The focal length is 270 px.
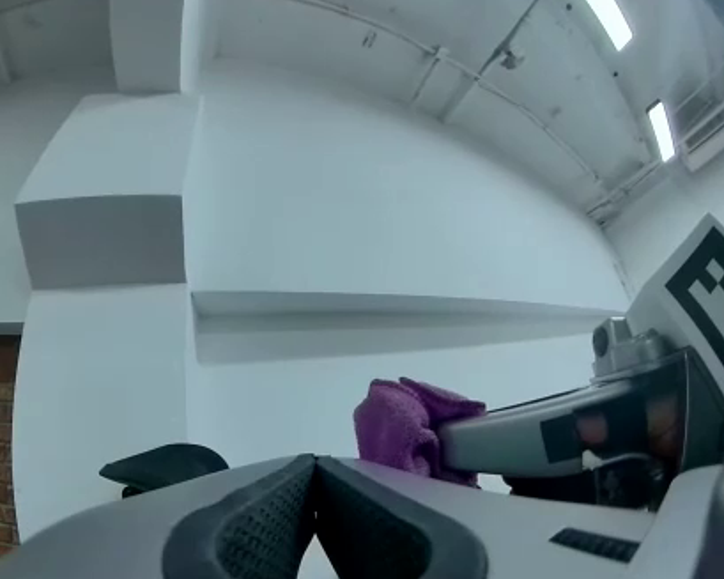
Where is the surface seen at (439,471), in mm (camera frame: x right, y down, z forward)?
(51, 107, 139)

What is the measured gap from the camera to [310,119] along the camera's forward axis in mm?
1181

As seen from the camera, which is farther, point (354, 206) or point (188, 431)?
point (354, 206)

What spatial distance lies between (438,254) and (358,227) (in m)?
0.343

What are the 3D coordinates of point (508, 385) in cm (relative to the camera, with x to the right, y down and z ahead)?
(71.0, 42.9, 117.3)

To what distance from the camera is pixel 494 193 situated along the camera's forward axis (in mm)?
1495

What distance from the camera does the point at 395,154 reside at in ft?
4.315

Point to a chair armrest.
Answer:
[161,464]

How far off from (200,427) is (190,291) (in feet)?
1.186

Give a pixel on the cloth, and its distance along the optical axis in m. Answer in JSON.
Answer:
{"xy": [415, 424], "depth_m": 0.143}

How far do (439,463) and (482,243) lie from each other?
127.0cm

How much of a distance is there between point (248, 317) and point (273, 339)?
12.2cm

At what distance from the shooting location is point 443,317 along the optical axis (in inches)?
44.89

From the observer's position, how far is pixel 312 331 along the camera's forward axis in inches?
34.06

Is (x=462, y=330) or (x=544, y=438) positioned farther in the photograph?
(x=462, y=330)

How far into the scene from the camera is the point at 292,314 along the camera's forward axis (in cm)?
75.4

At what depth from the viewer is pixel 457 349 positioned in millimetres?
1117

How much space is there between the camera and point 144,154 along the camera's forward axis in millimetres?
498

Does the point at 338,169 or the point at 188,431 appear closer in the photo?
the point at 188,431
